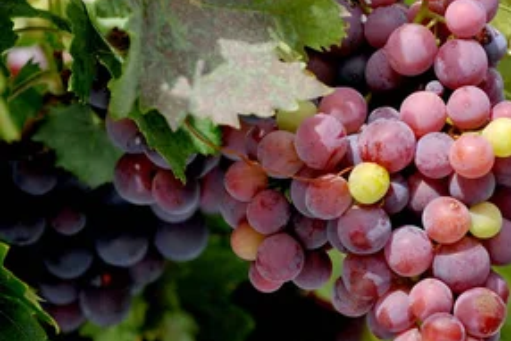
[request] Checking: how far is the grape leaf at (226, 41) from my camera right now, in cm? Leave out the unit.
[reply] 65.4
